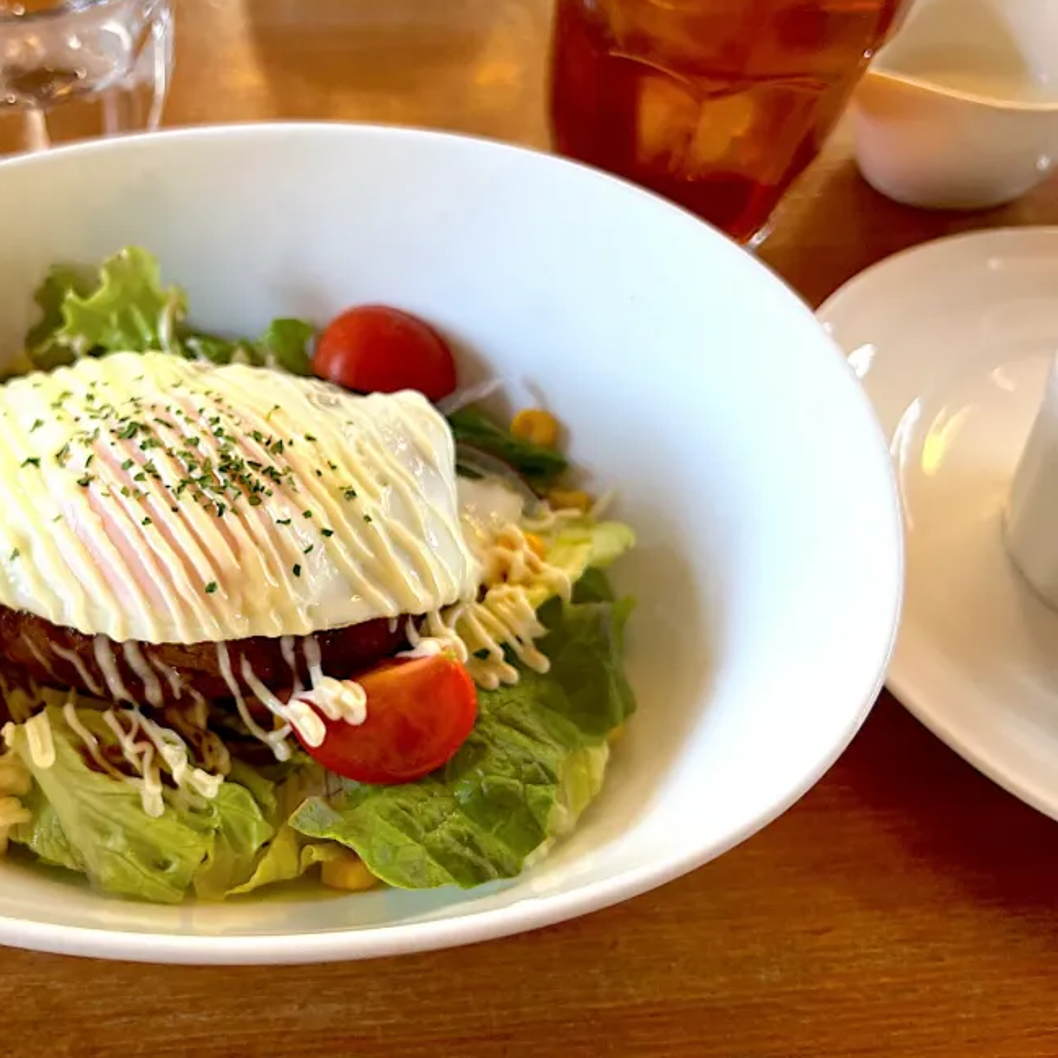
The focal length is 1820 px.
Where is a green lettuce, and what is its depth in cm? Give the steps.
Location: (499, 768)
Endpoints: (375, 872), (626, 618)
Size in pixels = sqrt((626 - 375)**2 + (872 - 618)**2) = 357 px
Real size ~ 6.2 cm
Depth = focal length * real size / size in pixels = 1820 * 6.2 / 357 = 31.6 cm
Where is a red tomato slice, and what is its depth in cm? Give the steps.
Location: (401, 722)
Endpoints: (330, 770), (470, 677)
Size in pixels = sqrt((470 - 330)**2 + (770 - 677)**2) = 168 px
Real size ~ 2.9 cm
Depth = focal length * real size / size in pixels = 1820 * 2.9 / 168 = 31.4 cm
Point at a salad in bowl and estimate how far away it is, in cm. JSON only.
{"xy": [186, 600], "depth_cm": 31.5}
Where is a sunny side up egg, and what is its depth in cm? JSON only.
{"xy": [186, 501], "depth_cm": 32.3}
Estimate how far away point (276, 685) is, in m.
0.323
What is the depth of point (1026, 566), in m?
0.351
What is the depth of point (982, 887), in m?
0.314
